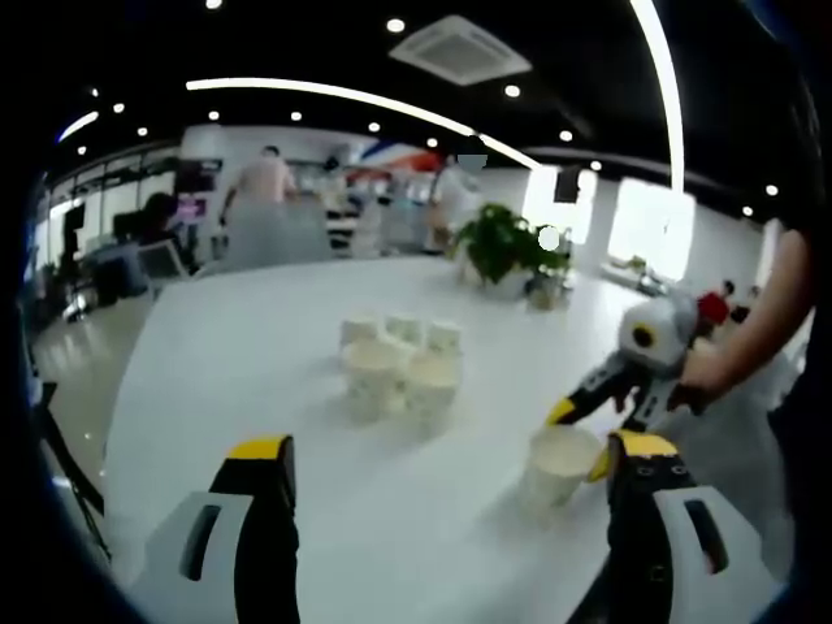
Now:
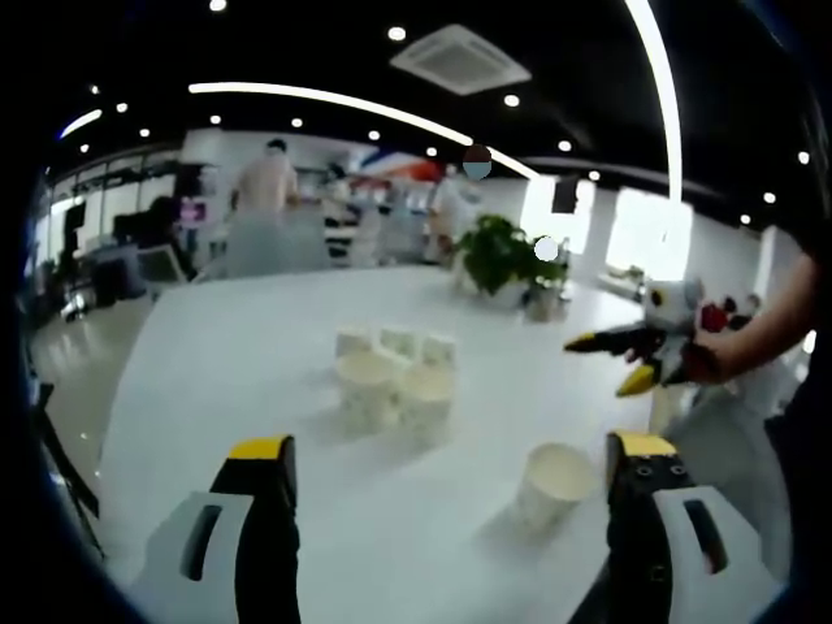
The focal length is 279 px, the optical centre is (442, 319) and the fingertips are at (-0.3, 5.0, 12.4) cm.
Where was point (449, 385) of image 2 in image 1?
[454, 371]
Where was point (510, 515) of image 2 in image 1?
[514, 499]
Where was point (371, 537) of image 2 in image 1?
[376, 525]
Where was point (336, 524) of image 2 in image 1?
[341, 513]
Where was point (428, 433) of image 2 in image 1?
[434, 418]
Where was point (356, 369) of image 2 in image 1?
[362, 357]
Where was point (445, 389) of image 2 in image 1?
[450, 375]
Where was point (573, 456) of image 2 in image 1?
[578, 435]
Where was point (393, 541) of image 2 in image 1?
[399, 528]
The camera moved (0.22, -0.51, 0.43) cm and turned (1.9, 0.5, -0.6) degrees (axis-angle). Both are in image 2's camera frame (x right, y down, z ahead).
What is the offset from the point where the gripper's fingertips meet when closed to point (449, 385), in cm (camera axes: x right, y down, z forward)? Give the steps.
Same point in image 1: (454, 371)
Lens distortion: small
Without the rotation = (454, 371) rotated by (-1.9, -0.5, 0.6) degrees = (451, 381)
Parallax in y = 381 - 385 = -4 px, too small to triangulate
Depth: about 31.6 cm
Right of the camera: about 0.9 cm
Down from the camera: about 7.6 cm
From the fingertips = (right, down, depth) - fingertips = (0.9, 7.6, 31.6) - (-0.3, 5.0, 12.4) = (1.2, 2.6, 19.2) cm
Is that point where the fingertips would close? no
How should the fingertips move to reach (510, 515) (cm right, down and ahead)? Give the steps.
Same point in image 1: (514, 499)
Lens distortion: too large to triangulate
Depth: about 23.0 cm
Right of the camera: about 7.1 cm
Down from the camera: about 20.3 cm
From the fingertips = (right, down, depth) - fingertips = (7.1, 20.3, 23.0) - (-0.3, 5.0, 12.4) = (7.4, 15.3, 10.6) cm
Is that point where the fingertips would close? no
